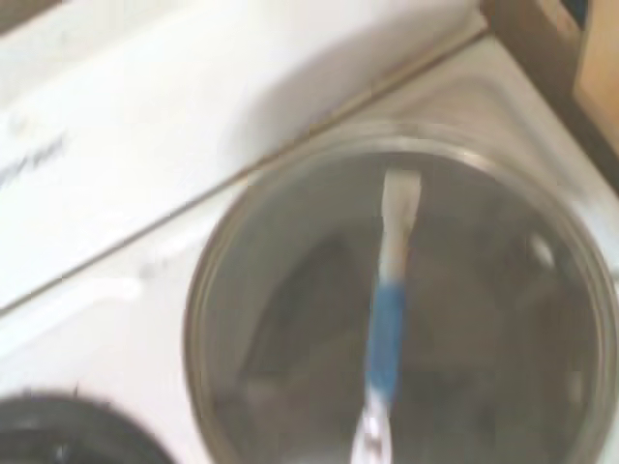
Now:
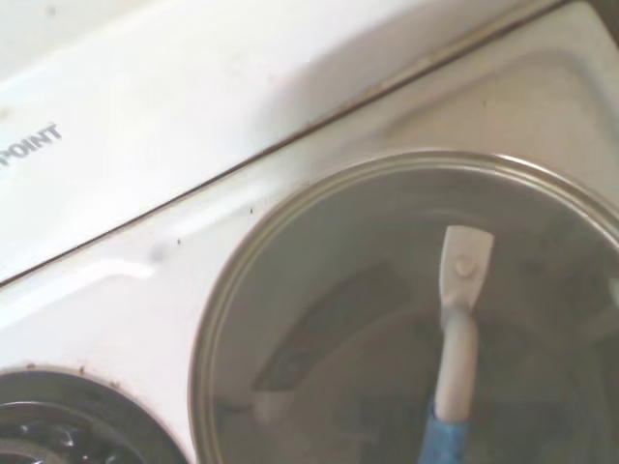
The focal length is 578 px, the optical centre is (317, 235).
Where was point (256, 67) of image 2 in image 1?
[223, 92]
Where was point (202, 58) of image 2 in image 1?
[177, 83]
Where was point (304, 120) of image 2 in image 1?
[268, 146]
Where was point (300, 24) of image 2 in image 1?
[256, 54]
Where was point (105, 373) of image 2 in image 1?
[98, 393]
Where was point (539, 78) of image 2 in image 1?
[463, 100]
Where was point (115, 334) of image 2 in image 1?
[106, 355]
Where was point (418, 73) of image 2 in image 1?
[361, 103]
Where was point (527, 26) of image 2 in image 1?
[447, 59]
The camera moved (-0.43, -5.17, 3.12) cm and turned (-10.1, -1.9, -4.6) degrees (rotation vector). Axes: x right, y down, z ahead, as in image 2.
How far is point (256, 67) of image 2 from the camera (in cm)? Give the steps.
Match in image 1: (223, 92)
Lens distortion: small
Corrected for the turn = (223, 92) rotated by (10.1, 1.9, 4.6) degrees = (254, -28)
Disparity in y = -28 - 67 = -95 px
Pixels from centre = -28 - 235 = -263 px
Depth = (focal length × move down - pixels from centre × move ahead) / disparity = (578 × (-5.17) - (-263) × 3.12) / (-95) = (-2988.26 - (-820.56)) / (-95) = -2167.7 / (-95) = 22.8 cm
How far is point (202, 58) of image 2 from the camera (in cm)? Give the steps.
Match in image 1: (177, 83)
Lens distortion: small
Corrected for the turn = (177, 83) rotated by (10.1, 1.9, 4.6) degrees = (206, -42)
Disparity in y = -42 - 58 = -100 px
Pixels from centre = -42 - 235 = -277 px
Depth = (focal length × move down - pixels from centre × move ahead) / disparity = (578 × (-5.17) - (-277) × 3.12) / (-100) = (-2988.26 - (-864.24)) / (-100) = -2124.02 / (-100) = 21.2 cm
